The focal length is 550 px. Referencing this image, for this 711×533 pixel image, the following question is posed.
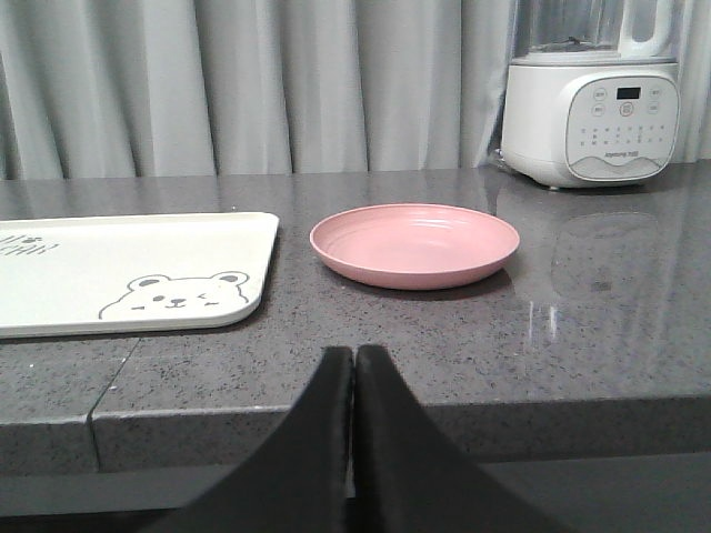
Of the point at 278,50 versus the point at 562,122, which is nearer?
the point at 562,122

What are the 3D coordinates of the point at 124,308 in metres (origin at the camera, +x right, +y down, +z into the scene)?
(-0.185, 0.047, 0.444)

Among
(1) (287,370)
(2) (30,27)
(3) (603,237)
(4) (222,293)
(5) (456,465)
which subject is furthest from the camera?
(2) (30,27)

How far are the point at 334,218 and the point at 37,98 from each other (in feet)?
1.962

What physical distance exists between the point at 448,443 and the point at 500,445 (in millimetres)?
282

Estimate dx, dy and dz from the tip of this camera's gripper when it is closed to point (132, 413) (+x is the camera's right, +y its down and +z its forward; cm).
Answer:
(-13.1, 6.6, 20.5)

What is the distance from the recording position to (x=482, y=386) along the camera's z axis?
1.122 feet

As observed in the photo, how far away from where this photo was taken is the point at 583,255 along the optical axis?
53.9 cm

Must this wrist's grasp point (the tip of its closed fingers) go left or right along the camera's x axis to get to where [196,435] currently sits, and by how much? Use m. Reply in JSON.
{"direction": "left", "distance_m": 0.095}

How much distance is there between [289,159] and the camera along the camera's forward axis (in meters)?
0.924

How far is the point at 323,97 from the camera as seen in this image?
2.941 feet

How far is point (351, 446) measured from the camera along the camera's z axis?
0.338ft

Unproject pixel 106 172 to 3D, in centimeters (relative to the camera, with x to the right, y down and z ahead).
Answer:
(-41.2, -12.7, 91.6)

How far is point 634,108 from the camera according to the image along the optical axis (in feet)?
2.293

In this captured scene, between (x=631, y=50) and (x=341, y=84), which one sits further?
(x=341, y=84)

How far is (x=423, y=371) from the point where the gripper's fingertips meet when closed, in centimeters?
24.7

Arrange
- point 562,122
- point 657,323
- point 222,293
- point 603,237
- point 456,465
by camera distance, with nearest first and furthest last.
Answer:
1. point 456,465
2. point 657,323
3. point 222,293
4. point 603,237
5. point 562,122

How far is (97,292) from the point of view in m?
0.475

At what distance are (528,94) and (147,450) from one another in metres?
0.653

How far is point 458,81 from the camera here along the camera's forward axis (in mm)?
888

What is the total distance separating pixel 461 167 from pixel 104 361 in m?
0.692

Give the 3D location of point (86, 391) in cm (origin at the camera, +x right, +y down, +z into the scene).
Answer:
(-16.8, 8.9, 34.7)

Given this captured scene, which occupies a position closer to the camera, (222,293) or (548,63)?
(222,293)

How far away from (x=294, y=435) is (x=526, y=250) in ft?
1.677

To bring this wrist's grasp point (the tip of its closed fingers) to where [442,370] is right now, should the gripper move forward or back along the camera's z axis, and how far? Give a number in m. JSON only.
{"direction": "forward", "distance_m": 0.239}

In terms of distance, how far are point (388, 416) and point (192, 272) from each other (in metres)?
0.451

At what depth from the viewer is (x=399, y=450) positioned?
0.254 ft
